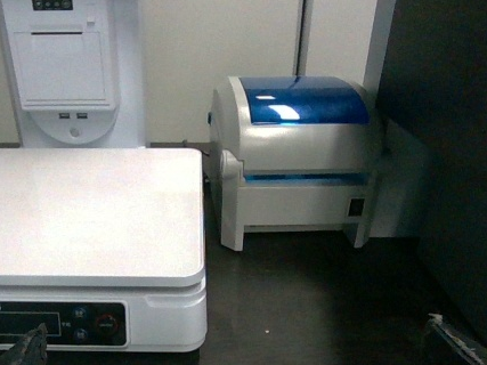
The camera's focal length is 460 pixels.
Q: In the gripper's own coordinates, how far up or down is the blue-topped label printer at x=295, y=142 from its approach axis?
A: The gripper should go 85 mm down.
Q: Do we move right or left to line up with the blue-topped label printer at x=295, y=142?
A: My answer: right.
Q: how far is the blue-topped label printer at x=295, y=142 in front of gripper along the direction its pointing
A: Around 388 mm forward.
